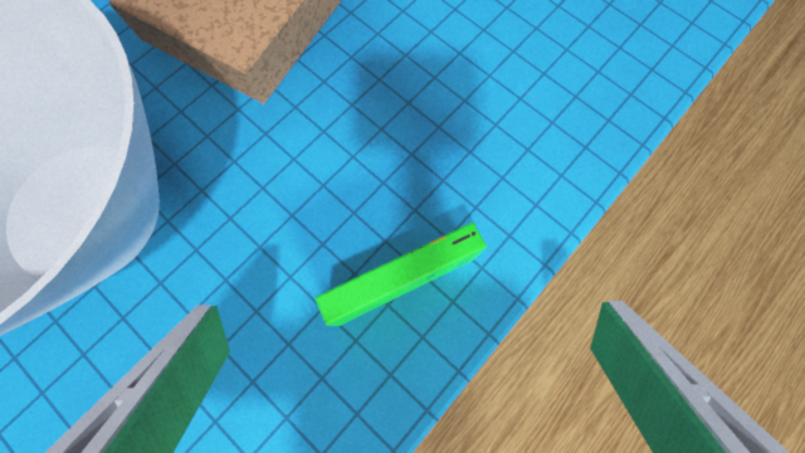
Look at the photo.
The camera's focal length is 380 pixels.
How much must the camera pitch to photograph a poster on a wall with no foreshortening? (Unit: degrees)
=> 75
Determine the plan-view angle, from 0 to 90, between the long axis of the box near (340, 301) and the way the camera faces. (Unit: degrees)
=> 62
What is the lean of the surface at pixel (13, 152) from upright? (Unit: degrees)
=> 29
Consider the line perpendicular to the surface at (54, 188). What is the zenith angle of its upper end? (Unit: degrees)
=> 0
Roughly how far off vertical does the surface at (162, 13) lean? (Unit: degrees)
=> 90
